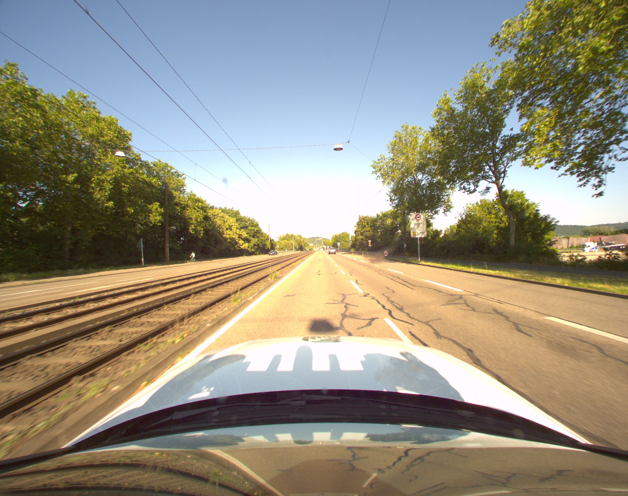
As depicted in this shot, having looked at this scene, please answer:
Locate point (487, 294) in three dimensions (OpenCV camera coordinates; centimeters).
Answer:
(528, 147, 733)

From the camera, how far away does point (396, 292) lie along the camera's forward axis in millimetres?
7878

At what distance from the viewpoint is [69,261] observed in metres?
24.4

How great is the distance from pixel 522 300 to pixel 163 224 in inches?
1695

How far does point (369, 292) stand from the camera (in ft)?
26.3

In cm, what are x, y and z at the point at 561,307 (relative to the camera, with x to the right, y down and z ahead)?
(590, 146, 570)

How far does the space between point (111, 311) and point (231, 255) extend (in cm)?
5567

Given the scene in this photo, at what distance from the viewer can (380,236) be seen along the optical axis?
170 feet

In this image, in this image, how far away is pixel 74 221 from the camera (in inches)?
893

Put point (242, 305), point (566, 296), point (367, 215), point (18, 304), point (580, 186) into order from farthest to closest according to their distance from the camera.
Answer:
point (367, 215) → point (580, 186) → point (18, 304) → point (566, 296) → point (242, 305)

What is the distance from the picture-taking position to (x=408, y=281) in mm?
10588

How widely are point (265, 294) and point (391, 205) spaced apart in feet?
91.0

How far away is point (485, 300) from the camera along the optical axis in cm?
655

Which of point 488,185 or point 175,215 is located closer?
point 488,185

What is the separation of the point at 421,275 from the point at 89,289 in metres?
16.0

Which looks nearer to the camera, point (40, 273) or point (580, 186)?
point (580, 186)

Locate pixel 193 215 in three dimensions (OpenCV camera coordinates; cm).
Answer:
(-1968, -484, 3698)

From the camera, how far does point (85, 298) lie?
8.21 meters

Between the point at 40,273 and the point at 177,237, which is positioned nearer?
the point at 40,273

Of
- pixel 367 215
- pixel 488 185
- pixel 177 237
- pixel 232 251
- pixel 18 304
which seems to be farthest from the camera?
pixel 367 215

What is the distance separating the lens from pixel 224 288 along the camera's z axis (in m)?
9.87

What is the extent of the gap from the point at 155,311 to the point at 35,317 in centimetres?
313

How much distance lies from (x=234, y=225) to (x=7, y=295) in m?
51.1
